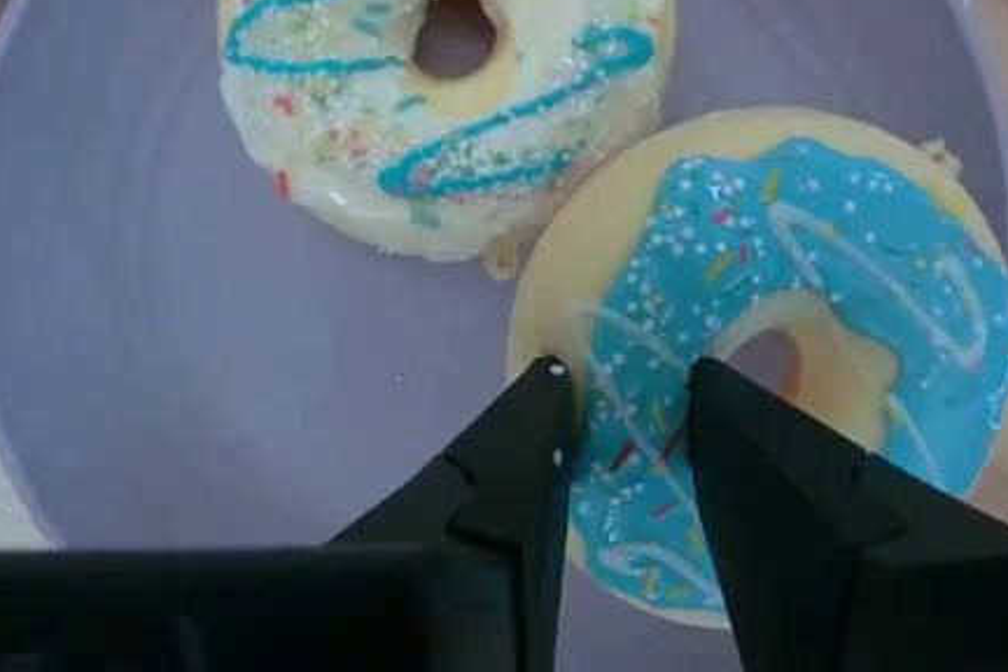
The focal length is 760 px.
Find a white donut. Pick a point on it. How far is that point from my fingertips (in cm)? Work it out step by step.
Where the fingertips would meet: pixel (628, 386), depth ≈ 10.9 cm
White donut: pixel (430, 162), depth ≈ 12.9 cm
Forward = object depth - fingertip depth = 12.9 - 10.9 = 2.0 cm
Right of the fingertips ≈ -3.1 cm
Down from the fingertips ≈ -3.5 cm
Distance = √(forward² + right² + down²) = √(2.0² + (-3.1)² + (-3.5)²) = 5.1 cm
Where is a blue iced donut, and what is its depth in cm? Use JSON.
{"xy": [773, 220], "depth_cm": 10.0}
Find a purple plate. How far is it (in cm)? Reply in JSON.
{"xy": [222, 381], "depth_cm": 16.0}
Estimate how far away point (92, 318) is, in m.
0.15
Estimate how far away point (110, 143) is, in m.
0.15
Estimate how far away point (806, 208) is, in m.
0.10
